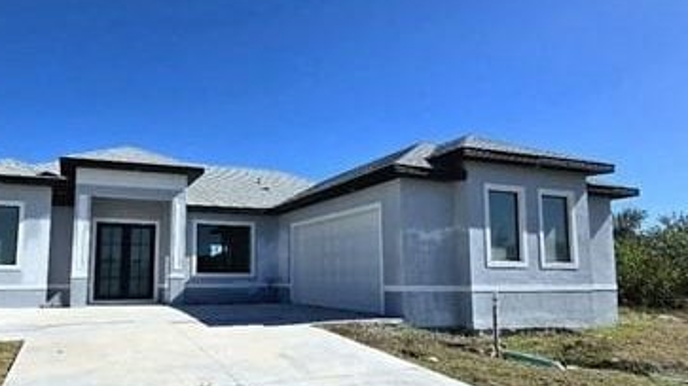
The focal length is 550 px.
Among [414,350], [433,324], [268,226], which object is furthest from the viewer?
[268,226]

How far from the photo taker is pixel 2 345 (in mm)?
7995

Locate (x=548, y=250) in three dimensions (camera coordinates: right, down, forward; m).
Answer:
(4.92, 1.44, 14.12)

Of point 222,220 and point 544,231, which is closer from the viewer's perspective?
point 544,231

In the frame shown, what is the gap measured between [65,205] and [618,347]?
47.6 ft

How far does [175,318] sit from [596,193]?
12139mm

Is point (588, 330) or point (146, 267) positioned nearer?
point (588, 330)

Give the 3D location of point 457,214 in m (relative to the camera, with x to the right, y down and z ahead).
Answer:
(2.57, 0.52, 13.17)

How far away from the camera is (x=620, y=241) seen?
24.7 meters

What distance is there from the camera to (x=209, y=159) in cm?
2322

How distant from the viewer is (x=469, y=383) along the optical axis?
22.2 ft

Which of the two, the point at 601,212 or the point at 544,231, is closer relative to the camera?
the point at 544,231

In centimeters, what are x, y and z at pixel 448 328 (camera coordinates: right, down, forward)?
(227, 306, 1261)

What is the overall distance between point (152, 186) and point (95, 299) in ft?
13.1

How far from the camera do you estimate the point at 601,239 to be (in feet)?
52.5

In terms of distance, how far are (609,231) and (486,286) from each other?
5367mm

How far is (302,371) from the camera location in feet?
22.8

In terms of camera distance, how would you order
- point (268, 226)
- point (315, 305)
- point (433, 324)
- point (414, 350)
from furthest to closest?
point (268, 226)
point (315, 305)
point (433, 324)
point (414, 350)

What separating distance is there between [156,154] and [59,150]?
14.2 ft

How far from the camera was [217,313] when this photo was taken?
13214 millimetres

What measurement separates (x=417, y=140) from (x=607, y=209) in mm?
5897

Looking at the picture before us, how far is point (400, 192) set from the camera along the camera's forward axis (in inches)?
495

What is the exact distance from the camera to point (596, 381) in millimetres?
7303
